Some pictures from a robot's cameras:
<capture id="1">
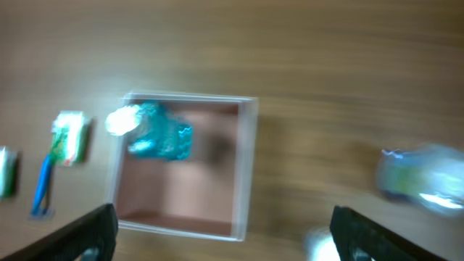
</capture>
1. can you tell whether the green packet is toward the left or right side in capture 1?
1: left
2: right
1
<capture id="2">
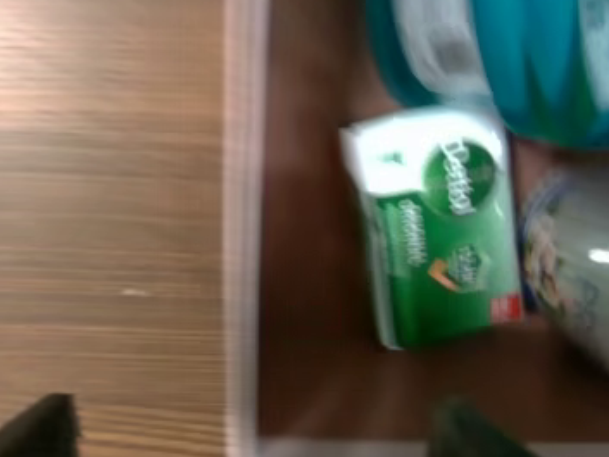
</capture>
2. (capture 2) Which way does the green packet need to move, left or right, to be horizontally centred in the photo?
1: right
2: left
2
